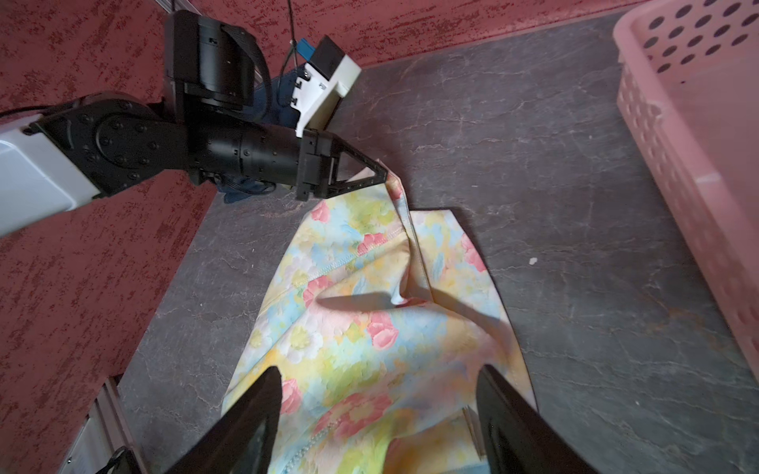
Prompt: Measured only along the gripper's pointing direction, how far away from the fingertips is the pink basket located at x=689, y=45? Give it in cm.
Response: roughly 19.1 cm

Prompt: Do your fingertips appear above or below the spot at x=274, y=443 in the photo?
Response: above

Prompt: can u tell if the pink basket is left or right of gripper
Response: right

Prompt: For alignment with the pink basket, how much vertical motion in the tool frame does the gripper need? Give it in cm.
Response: 11.8 cm up

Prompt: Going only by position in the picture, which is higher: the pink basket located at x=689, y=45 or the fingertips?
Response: the pink basket located at x=689, y=45

